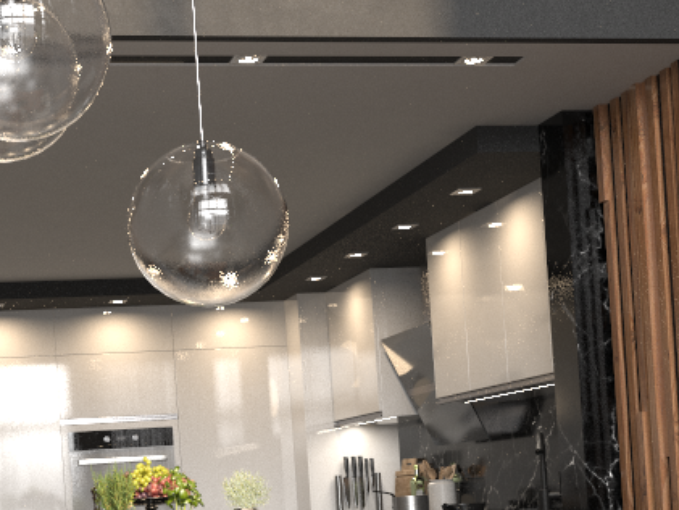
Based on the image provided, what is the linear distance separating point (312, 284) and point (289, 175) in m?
2.51

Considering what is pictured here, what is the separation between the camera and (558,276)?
541 centimetres

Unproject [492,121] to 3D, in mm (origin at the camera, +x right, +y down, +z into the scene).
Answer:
(561, -478, 5486)

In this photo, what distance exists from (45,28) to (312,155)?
4.09 meters

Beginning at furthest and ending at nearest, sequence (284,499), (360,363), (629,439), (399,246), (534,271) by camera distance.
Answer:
(284,499) → (360,363) → (399,246) → (534,271) → (629,439)

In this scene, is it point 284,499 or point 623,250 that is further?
point 284,499

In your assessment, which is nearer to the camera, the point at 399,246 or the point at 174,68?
the point at 174,68

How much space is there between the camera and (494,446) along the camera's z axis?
24.5 ft

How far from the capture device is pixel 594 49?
4698mm

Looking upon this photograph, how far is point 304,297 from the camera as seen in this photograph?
883 cm

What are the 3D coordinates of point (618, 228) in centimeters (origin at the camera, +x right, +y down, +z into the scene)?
(99, -8, 526)

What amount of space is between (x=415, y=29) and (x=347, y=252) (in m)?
3.15

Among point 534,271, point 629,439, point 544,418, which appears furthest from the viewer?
point 544,418

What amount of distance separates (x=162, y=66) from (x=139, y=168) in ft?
4.29

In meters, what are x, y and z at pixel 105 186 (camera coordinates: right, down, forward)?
(-0.98, -0.28, 5.97)

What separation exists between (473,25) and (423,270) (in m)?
3.41

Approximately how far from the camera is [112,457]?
8581 mm

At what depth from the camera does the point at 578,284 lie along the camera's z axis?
531 cm

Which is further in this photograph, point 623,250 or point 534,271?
point 534,271

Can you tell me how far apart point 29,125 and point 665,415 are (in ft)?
11.8

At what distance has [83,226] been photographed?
22.2 feet

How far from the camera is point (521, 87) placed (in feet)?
16.6

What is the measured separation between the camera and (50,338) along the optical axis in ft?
28.3
